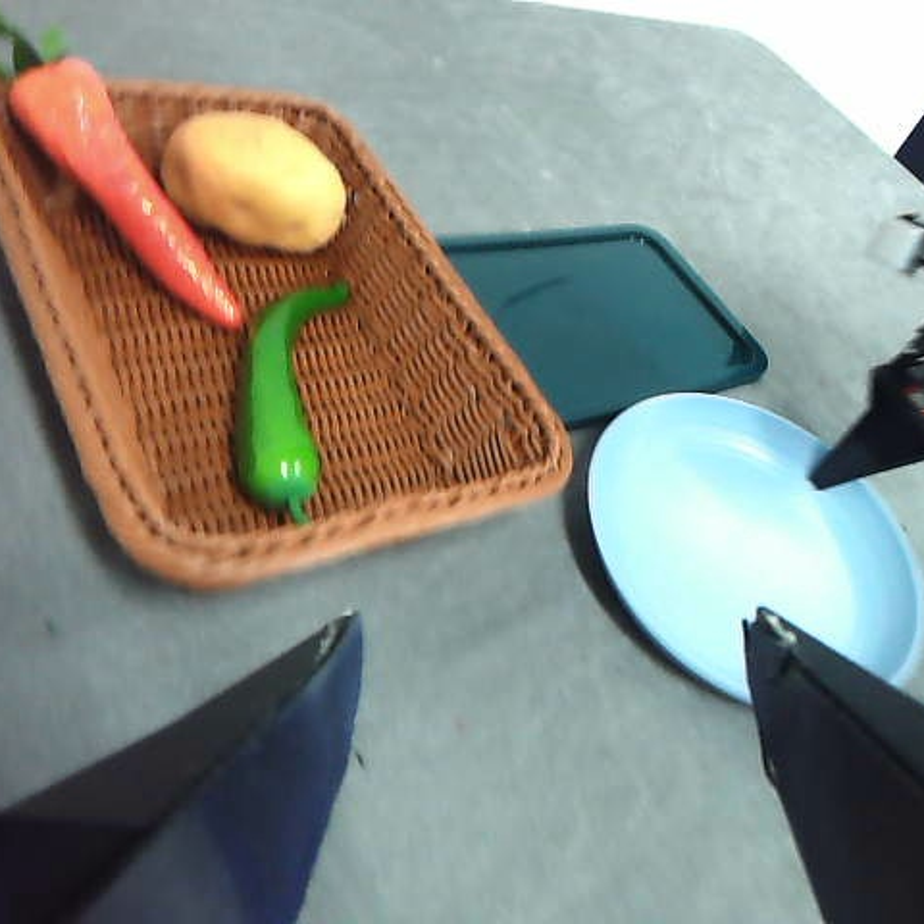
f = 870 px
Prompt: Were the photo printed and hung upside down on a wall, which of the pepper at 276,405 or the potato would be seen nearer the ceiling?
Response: the pepper

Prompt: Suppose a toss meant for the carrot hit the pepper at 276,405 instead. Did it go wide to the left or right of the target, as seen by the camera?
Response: right

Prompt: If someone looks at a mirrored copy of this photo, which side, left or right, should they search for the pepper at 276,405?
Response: right

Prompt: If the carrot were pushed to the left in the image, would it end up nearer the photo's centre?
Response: no

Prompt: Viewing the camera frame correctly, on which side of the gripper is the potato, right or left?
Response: left

